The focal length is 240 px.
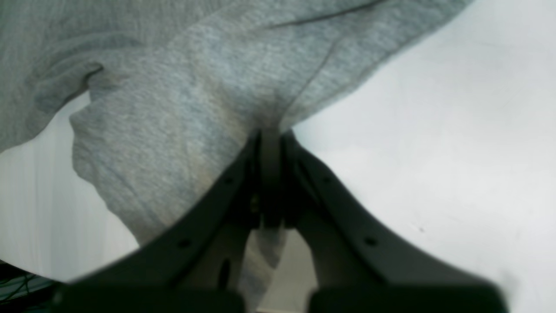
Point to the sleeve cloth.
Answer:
(173, 131)

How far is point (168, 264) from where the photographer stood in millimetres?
52

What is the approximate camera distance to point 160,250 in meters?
0.056

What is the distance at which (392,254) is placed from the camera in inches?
2.16

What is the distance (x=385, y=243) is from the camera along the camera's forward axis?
58mm

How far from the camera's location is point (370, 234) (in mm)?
61

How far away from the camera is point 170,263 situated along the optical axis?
0.053m
